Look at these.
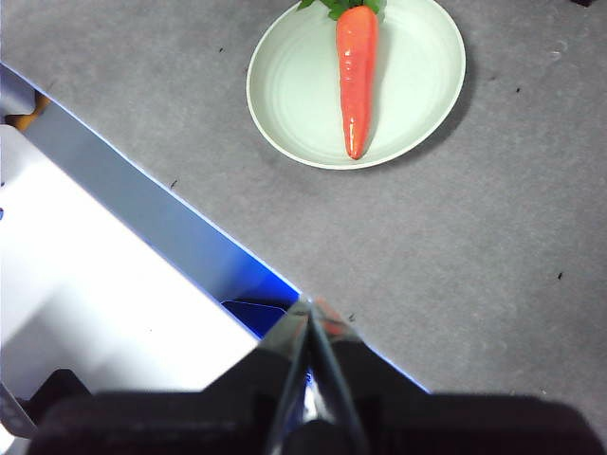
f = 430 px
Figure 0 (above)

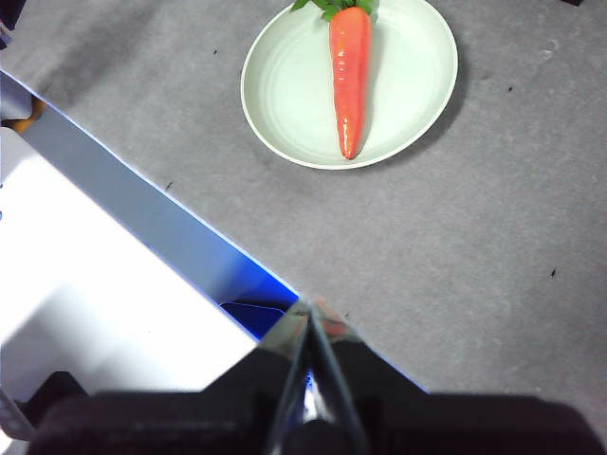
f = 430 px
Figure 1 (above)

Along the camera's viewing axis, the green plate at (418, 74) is 16 inches out.
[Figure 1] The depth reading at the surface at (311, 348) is 5 inches.
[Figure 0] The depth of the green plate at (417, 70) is 16 inches.
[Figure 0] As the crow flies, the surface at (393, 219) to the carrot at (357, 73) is 5 inches.
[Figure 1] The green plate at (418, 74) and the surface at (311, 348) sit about 14 inches from each other.
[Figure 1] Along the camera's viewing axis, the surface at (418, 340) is 13 inches out.
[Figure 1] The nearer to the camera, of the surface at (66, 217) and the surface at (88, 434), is the surface at (88, 434).
